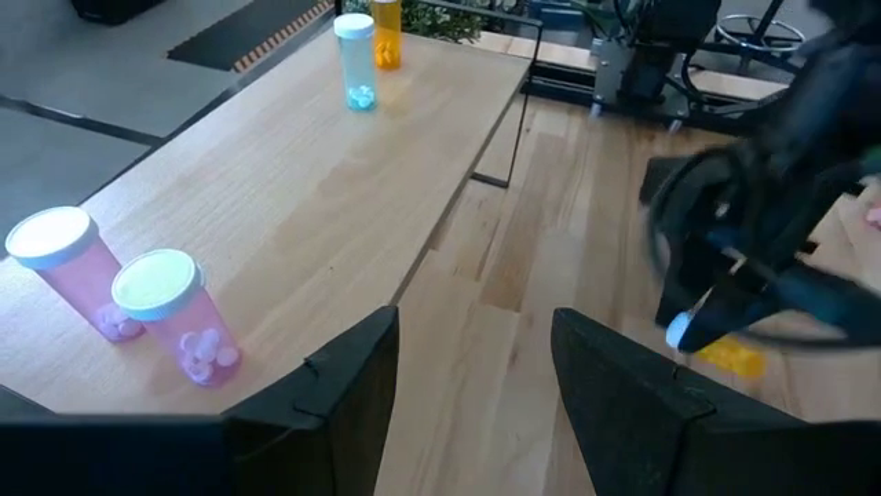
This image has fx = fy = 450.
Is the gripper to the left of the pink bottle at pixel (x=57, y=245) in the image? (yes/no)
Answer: no
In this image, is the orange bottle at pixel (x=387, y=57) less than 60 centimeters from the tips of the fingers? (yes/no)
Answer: yes
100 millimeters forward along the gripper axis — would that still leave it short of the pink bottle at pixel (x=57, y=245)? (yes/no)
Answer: no
